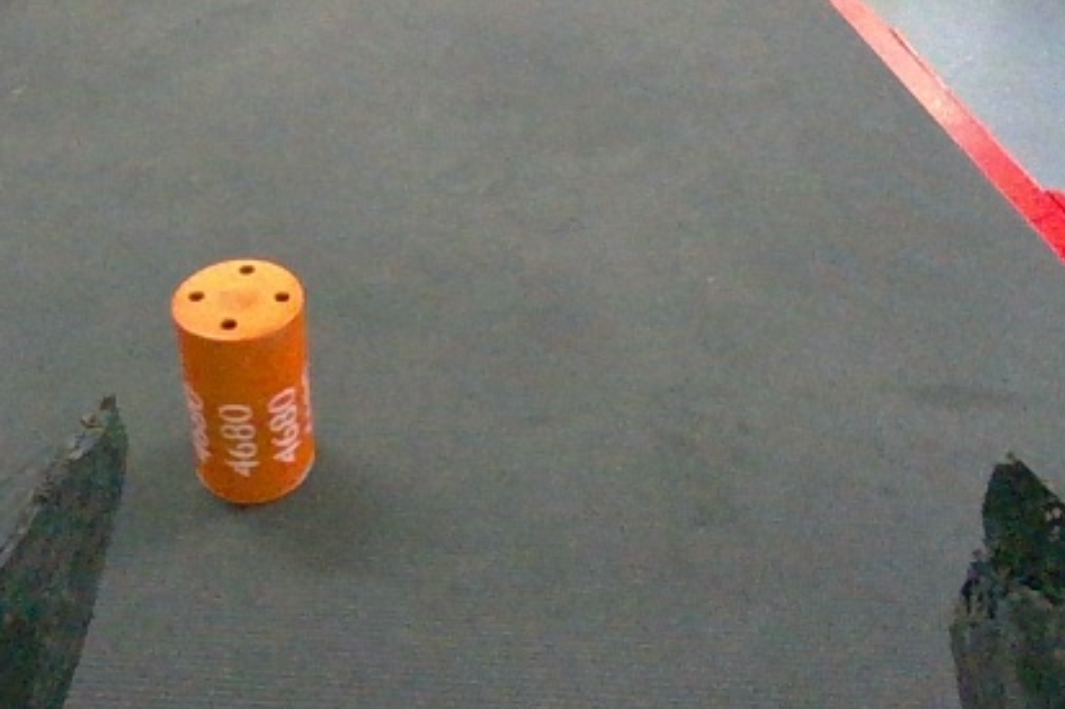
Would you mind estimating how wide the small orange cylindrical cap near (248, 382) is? approx. 4 cm
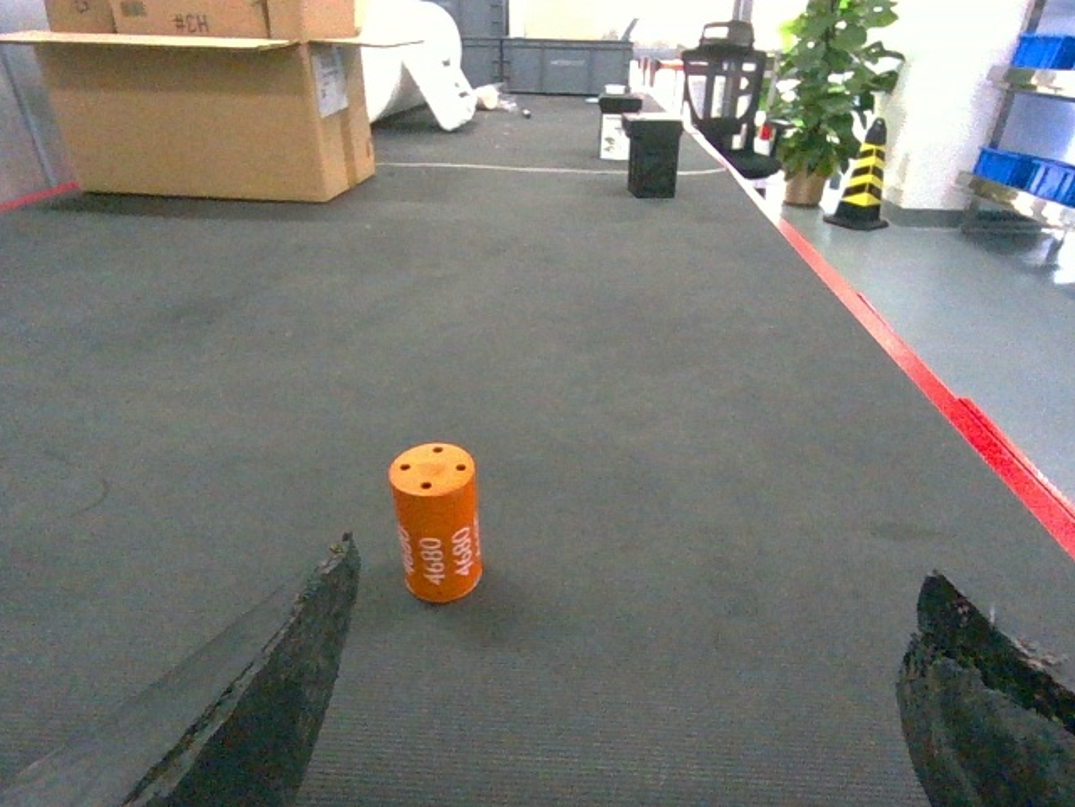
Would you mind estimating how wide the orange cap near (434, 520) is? approx. 4 cm
